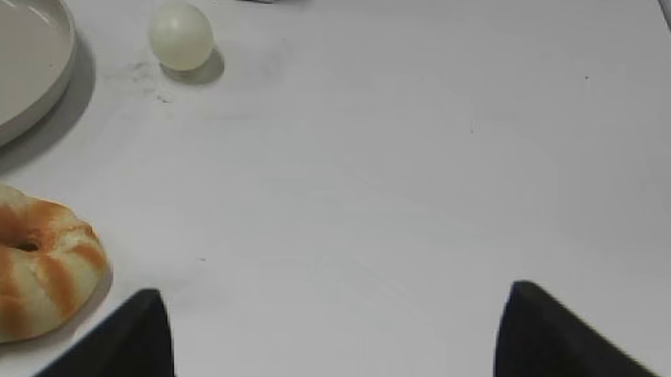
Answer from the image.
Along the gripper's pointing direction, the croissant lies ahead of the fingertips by 0.195 meters.
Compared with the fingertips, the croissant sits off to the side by 0.169 meters left.
